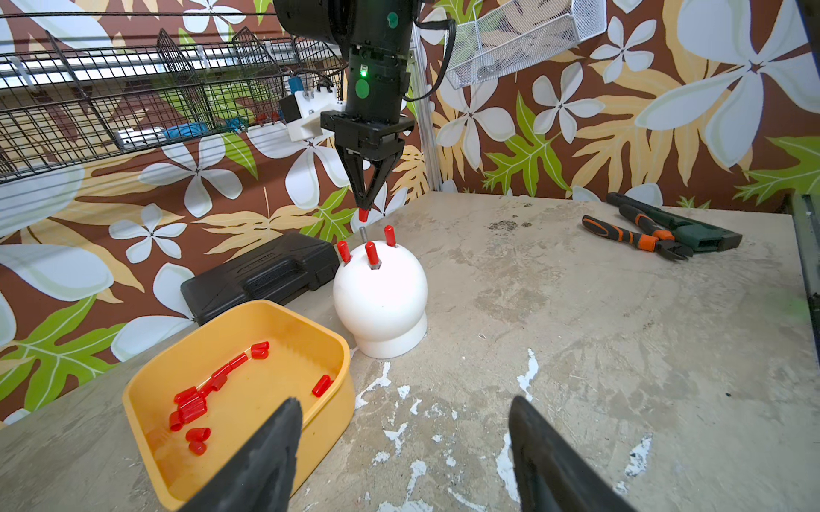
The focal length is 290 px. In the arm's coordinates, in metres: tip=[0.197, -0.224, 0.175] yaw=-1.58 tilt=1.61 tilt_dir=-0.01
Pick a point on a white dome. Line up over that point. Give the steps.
White dome: pixel (381, 292)
Going straight down, the gripper lands: below the picture
Offset right in the picture ≈ -0.044 m
Offset up in the picture ≈ 0.198 m
Picture right, in the arm's axes = (cos(yaw), sin(yaw)) = (cos(-1.58), sin(-1.58)) = (-0.009, -1.000)
Picture up, in the arm's axes = (-sin(yaw), cos(yaw)) = (1.000, -0.009)
Move = offset right × picture right + offset up × picture up = -0.044 × (-0.009, -1.000) + 0.198 × (1.000, -0.009) = (0.198, 0.042) m
Target = tip + move = (0.197, -0.224) + (0.198, 0.042) = (0.395, -0.182) m
Distance to move = √(0.198² + 0.042²) = 0.202 m
Lined up before the move (within 0.02 m)? 0.202 ≥ 0.02, so no
